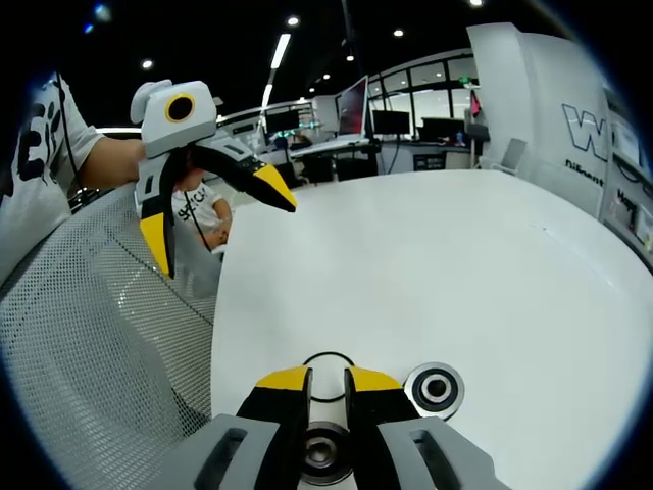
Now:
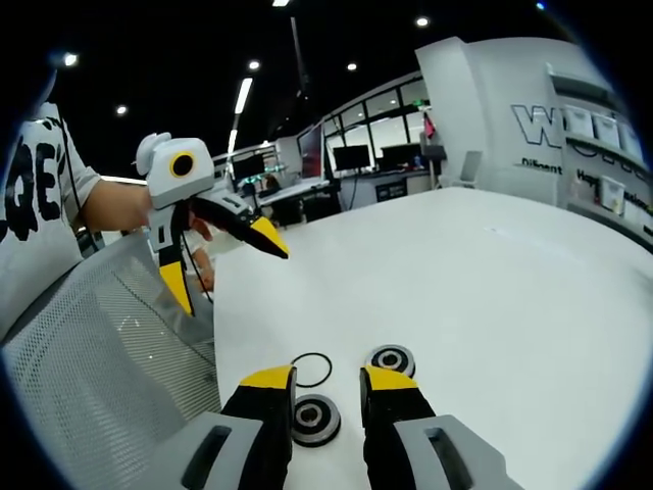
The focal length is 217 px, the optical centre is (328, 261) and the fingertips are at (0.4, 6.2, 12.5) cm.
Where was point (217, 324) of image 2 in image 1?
[222, 284]
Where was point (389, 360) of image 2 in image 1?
[435, 387]
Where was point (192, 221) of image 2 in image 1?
[188, 170]
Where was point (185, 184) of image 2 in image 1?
[182, 130]
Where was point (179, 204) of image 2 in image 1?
[174, 152]
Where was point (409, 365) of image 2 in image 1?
[458, 397]
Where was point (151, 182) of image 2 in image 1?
[145, 128]
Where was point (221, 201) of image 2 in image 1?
[223, 148]
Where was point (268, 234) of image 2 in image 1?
[275, 184]
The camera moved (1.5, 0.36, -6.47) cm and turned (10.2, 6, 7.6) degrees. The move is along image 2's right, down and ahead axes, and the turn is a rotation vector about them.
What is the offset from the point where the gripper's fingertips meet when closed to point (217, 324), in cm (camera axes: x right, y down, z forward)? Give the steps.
Same point in image 1: (222, 284)
Lens distortion: too large to triangulate
Depth ≈ 27.6 cm
Right of the camera ≈ -16.0 cm
Down from the camera ≈ 9.1 cm
From the fingertips = (right, down, depth) - fingertips = (-16.0, 9.1, 27.6) - (0.4, 6.2, 12.5) = (-16.4, 2.9, 15.1) cm
Between the fingers? no
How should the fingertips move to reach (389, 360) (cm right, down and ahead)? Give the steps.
Same point in image 1: (435, 387)
Lens distortion: too large to triangulate
Depth ≈ 16.0 cm
Right of the camera ≈ 5.0 cm
Down from the camera ≈ 8.2 cm
From the fingertips = (right, down, depth) - fingertips = (5.0, 8.2, 16.0) - (0.4, 6.2, 12.5) = (4.6, 2.0, 3.5) cm
Between the fingers? no
